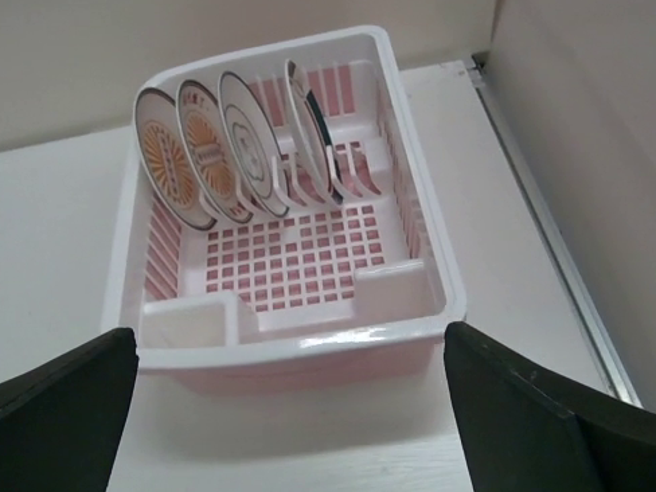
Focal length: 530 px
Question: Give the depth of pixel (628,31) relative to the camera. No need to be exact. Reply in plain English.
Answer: The distance between the lens and pixel (628,31) is 0.50 m.

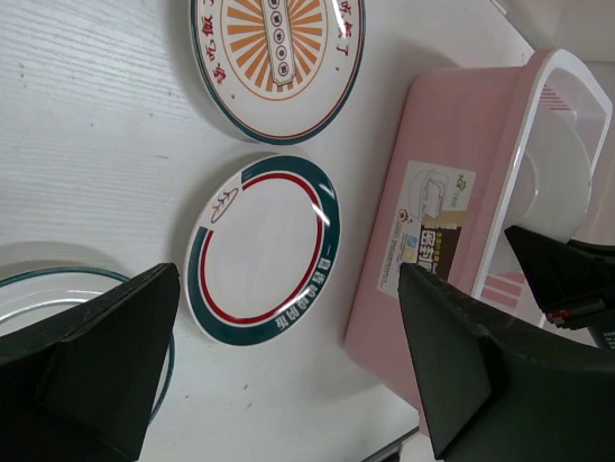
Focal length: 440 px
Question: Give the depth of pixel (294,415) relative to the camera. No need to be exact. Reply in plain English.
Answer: The distance between the lens and pixel (294,415) is 0.52 m.

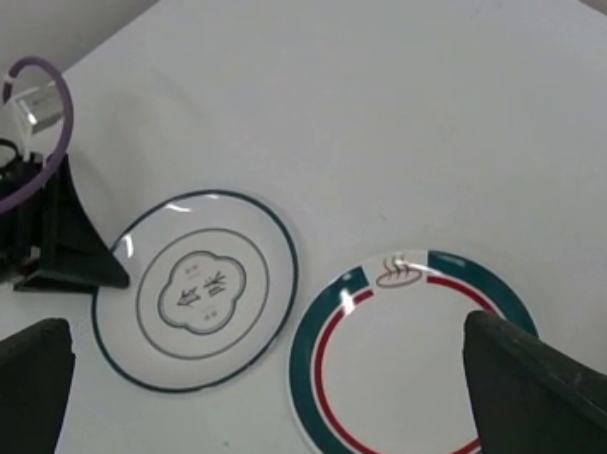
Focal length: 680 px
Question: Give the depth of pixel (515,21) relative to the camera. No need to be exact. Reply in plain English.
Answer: The distance between the lens and pixel (515,21) is 0.62 m.

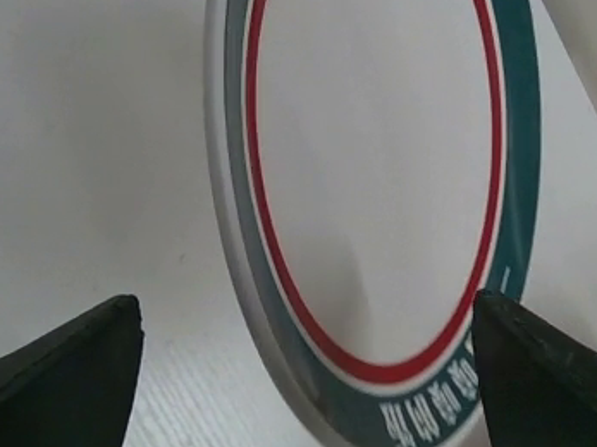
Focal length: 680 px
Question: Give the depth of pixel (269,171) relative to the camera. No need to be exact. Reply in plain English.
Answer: The distance between the lens and pixel (269,171) is 0.14 m.

